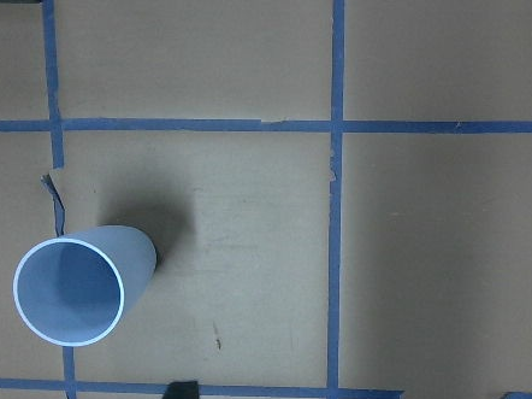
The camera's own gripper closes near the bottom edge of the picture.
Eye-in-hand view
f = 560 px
Along the gripper's pointing direction, the cup at (80, 280) lies ahead of the fingertips by 297 millimetres.
The left/right gap between the gripper fingers and the cup at (80, 280) measures 215 millimetres to the left.
